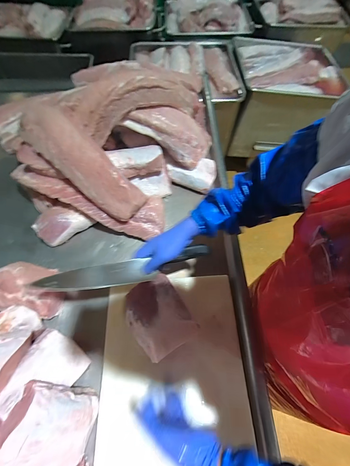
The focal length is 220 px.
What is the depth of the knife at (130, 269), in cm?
45.1
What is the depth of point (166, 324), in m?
0.460
